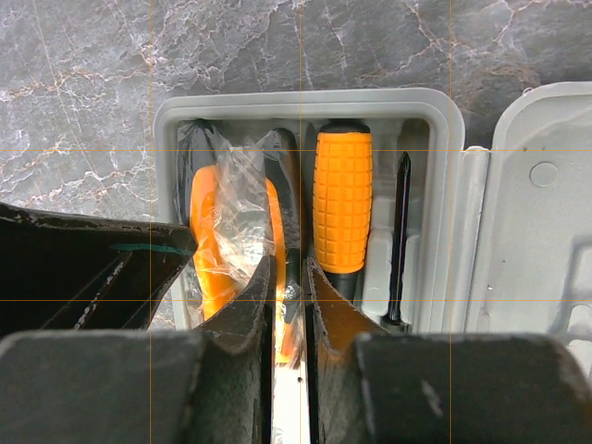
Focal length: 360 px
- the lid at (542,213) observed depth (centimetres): 12.8
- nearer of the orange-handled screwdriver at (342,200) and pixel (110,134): orange-handled screwdriver at (342,200)
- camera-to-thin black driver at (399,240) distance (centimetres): 13.5
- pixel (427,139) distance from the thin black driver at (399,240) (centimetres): 3.8
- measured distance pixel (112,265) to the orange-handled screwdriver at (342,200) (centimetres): 8.1
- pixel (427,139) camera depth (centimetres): 12.9
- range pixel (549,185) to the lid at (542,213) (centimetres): 1.0
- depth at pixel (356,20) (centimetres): 13.5
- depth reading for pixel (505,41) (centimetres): 12.1
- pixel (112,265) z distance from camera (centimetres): 11.8
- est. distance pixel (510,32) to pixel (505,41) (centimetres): 0.3
